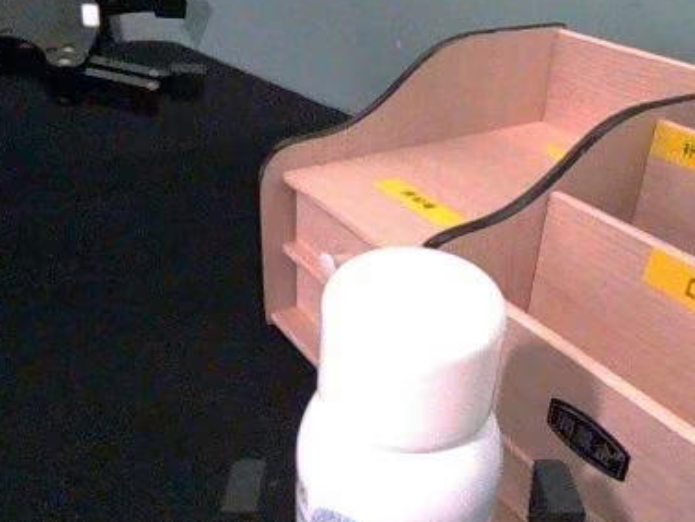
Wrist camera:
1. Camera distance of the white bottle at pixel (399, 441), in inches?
5.2 inches
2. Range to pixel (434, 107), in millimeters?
375 millimeters
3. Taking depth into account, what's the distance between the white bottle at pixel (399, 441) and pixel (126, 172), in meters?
0.457 meters
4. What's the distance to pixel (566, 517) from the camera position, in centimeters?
14.5 centimeters
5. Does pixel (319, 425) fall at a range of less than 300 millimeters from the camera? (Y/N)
Y
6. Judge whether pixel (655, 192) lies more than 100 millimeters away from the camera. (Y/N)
Y
